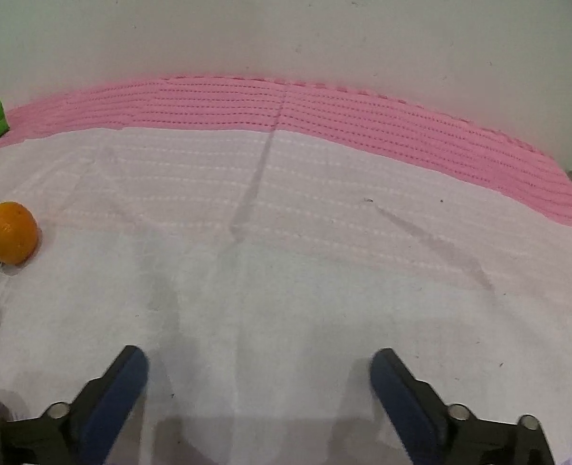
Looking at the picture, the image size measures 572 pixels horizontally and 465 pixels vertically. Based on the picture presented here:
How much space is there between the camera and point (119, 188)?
17.6 centimetres

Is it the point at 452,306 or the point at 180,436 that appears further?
the point at 452,306

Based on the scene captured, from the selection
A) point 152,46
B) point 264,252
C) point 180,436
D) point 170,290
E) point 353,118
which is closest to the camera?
point 180,436

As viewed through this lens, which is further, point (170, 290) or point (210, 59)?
point (210, 59)

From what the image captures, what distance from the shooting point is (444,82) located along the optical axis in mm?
311

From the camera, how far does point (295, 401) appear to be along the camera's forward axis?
100 millimetres

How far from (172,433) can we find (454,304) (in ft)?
0.50

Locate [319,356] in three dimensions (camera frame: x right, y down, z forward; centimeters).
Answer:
(1.5, 5.1, 11.4)

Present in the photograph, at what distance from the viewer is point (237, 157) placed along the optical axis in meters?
0.21

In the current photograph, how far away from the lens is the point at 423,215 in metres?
0.19

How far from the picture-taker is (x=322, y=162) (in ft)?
0.70

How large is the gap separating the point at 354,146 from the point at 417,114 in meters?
0.14

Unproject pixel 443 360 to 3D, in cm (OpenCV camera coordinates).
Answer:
(7.9, 5.9, 11.8)

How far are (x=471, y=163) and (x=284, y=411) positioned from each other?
0.30m

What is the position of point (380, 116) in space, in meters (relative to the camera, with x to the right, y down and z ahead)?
(0.104, -0.127, 0.290)

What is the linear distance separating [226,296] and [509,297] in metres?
0.18

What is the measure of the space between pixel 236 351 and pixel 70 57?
47.6cm

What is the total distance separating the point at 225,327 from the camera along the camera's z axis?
0.12 m

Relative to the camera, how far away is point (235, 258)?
143mm

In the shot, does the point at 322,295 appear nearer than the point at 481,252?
Yes

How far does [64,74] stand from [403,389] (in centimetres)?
53.7

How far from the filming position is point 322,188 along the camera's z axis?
19.0 cm

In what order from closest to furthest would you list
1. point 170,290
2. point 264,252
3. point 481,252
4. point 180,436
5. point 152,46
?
point 180,436
point 170,290
point 264,252
point 481,252
point 152,46
